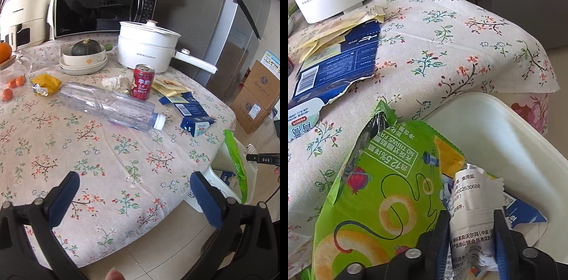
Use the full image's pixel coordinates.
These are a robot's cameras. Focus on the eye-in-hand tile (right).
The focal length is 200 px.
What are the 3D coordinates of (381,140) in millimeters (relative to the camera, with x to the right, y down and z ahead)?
(-36, -1, 149)

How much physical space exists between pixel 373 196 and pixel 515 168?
0.683ft

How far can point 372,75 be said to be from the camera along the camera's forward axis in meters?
0.189

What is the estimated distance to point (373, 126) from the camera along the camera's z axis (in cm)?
14.9

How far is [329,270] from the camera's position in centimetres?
9.9

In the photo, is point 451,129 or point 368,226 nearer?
point 368,226

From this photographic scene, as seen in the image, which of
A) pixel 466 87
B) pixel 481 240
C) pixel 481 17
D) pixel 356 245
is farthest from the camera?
pixel 481 17

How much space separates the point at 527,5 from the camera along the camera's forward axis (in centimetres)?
36.1

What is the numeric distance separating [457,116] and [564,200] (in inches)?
6.66

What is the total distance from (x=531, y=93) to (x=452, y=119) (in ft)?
0.408

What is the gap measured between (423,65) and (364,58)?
82mm

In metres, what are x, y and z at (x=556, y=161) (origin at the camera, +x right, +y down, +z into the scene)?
(0.135, 0.020, 0.176)

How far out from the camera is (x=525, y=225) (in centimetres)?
25.2

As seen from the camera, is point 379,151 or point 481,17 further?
point 481,17

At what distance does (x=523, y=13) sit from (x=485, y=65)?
14.11 inches

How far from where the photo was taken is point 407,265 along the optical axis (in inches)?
2.69

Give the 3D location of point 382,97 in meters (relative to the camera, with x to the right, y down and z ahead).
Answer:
(-0.044, -0.041, 0.185)

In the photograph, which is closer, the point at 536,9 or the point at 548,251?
the point at 548,251

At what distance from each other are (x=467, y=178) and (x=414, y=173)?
0.206 ft

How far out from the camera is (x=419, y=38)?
0.222 meters

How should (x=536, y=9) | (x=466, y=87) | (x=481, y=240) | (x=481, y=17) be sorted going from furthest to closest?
1. (x=536, y=9)
2. (x=481, y=17)
3. (x=466, y=87)
4. (x=481, y=240)

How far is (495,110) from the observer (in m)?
0.217

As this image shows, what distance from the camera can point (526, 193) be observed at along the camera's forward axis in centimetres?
27.6
